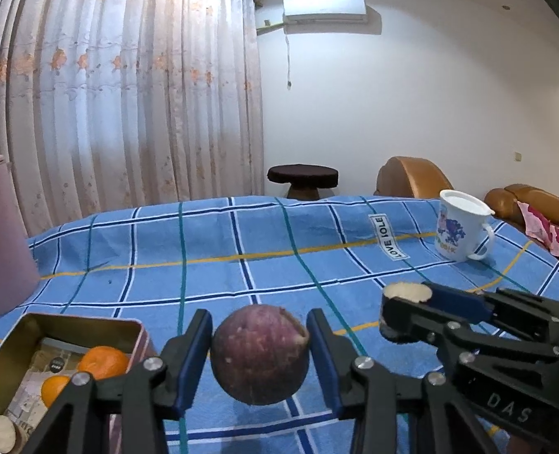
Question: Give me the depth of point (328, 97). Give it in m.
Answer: 2.23

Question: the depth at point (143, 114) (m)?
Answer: 1.10

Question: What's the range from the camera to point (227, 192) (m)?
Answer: 2.04

